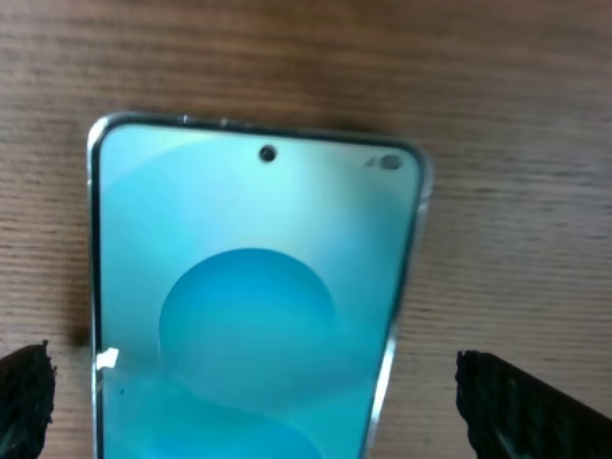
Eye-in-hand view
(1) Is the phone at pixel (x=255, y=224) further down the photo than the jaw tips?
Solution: no
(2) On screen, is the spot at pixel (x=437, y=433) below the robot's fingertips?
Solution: yes
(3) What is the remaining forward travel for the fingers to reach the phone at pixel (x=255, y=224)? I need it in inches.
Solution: 0.5 in
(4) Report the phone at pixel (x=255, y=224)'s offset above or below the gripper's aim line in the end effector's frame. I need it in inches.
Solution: 1.2 in up
